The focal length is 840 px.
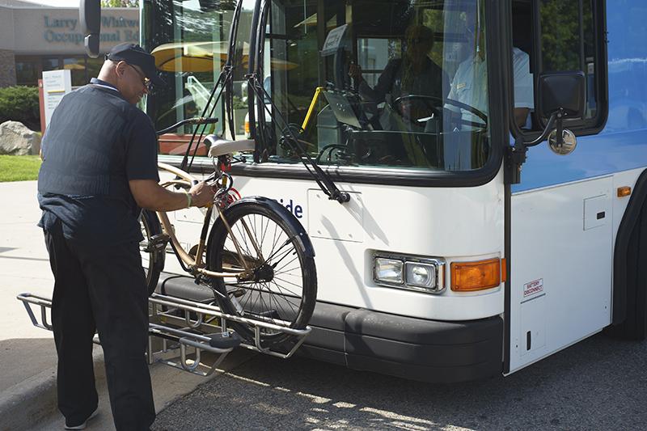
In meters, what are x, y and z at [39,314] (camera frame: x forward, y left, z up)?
(6.49, 2.20, -0.77)

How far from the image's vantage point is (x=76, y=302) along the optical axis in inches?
162

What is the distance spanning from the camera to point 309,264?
13.6ft

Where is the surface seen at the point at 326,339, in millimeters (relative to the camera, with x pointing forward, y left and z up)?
(4383, -15, -647)

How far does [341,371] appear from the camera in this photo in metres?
5.22

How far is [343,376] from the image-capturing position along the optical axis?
513 cm

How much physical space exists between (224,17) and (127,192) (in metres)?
1.61

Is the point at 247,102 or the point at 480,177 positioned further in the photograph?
the point at 247,102

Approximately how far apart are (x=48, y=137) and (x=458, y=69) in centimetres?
202

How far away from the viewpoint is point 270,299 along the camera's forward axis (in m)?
4.59

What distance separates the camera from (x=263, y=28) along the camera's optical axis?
186 inches

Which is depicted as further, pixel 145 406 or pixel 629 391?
pixel 629 391

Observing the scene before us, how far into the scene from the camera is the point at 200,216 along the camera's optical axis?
513 cm

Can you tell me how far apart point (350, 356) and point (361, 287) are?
1.17 ft

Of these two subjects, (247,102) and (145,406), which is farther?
(247,102)

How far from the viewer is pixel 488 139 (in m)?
4.06

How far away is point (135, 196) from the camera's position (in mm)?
3865

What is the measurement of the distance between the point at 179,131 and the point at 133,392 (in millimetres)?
1961

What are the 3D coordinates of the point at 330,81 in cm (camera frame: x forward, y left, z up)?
(460, -4, 74)

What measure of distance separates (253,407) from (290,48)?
2033 millimetres

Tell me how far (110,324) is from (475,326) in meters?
1.75
